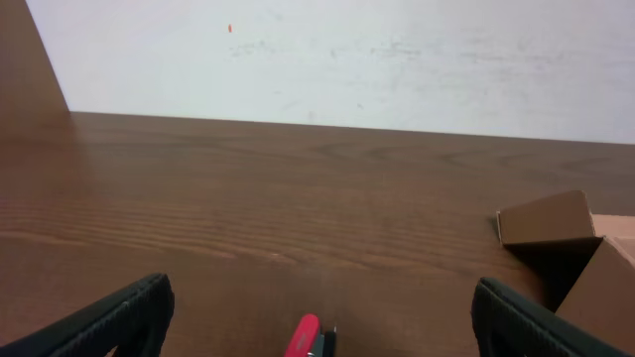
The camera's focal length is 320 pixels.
What's the 3D distance the point at x=311, y=221 to the point at x=599, y=272 in centimetres? Reply in plain English.
The segment joining the point at x=311, y=221 and the point at x=599, y=272 has a length of 26.2 centimeters.

Which is further into the scene, the point at x=203, y=105 or the point at x=311, y=221? Reply in plain English.
Out of the point at x=203, y=105 and the point at x=311, y=221, the one further from the camera is the point at x=203, y=105.

If you measured straight from the point at x=350, y=226 to the point at x=203, y=105 with a ruler, what would you get in centimetres? Reply in plain English.
The distance from the point at x=350, y=226 to the point at x=203, y=105 is 41.1 centimeters.

Estimate how far from the lens the point at x=350, y=226 is. Answer in centimetres. Reply in plain English.
The picture puts the point at x=350, y=226 at a depth of 38.0 centimeters.

what is distance of the point at x=571, y=150 to the camera
Answer in centimetres. Reply in plain English.
The range from the camera to the point at x=571, y=150 is 56.5 centimeters.

I want to know how far the point at x=340, y=337 is from the camera. Answer in centimetres. Reply in plain English.
Measured from the camera, the point at x=340, y=337 is 26.2 centimeters away.

